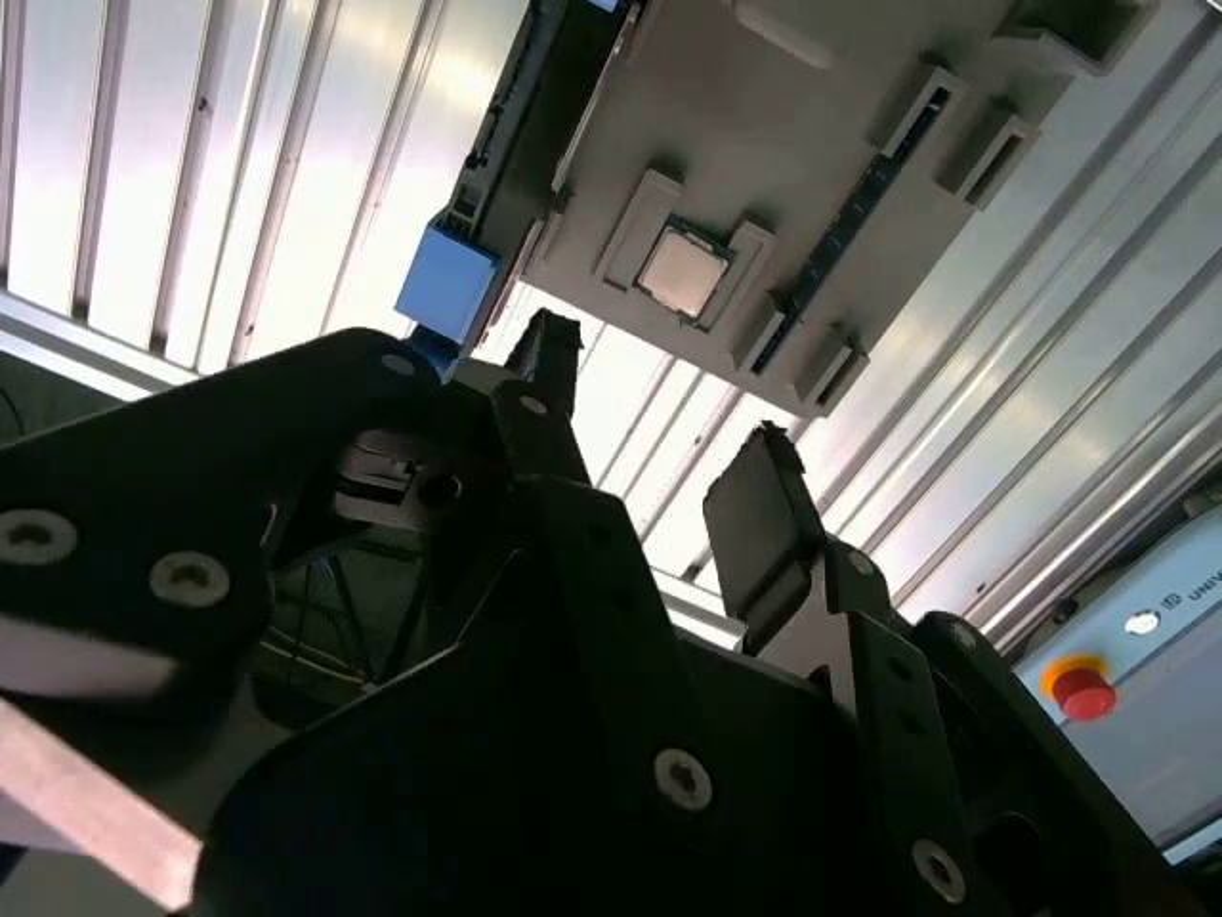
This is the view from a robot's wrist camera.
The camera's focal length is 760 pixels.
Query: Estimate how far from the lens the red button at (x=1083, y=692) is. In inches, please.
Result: Around 16.0 in.
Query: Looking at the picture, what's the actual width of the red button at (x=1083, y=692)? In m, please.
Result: Maybe 0.031 m.
